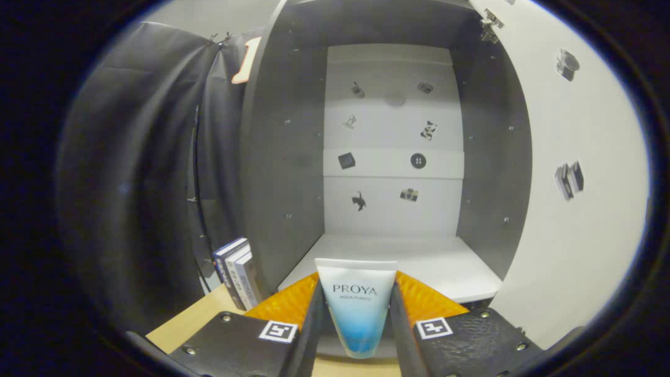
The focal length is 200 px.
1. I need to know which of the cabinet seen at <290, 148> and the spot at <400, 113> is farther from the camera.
The spot at <400, 113>
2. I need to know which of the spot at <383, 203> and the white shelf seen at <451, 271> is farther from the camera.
The spot at <383, 203>
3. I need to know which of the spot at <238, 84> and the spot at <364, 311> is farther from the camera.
The spot at <238, 84>
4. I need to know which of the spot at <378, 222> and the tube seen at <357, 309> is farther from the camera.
The spot at <378, 222>
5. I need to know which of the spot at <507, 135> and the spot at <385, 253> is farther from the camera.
The spot at <385, 253>
